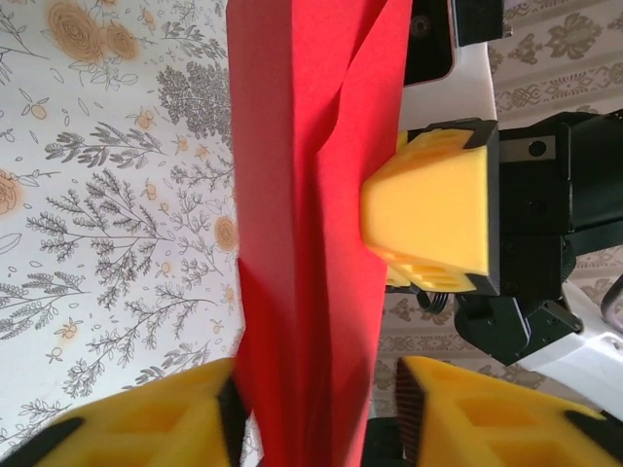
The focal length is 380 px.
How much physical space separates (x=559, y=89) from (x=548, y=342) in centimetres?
50.0

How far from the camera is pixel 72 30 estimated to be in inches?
11.06

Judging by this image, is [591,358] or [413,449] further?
[591,358]

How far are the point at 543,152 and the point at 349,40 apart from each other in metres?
0.108

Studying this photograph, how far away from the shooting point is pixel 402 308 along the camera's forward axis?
0.750 meters

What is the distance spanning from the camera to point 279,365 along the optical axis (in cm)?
7.9

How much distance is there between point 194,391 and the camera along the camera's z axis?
7.2cm

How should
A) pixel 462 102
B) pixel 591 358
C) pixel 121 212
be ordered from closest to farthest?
pixel 462 102, pixel 591 358, pixel 121 212

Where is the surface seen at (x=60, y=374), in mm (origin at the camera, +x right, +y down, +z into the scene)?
(-164, 91, 242)

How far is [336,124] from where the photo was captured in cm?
7.7

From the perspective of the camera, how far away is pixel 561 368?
269mm

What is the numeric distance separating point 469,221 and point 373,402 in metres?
0.810

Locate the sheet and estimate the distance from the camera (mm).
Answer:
[302,195], 73 mm

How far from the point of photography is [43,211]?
0.246m

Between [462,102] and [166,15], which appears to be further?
[166,15]

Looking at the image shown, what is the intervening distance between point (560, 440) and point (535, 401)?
0.011m

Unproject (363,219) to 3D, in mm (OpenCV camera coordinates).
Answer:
(11, -3, 88)

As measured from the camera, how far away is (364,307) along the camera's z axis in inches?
3.51
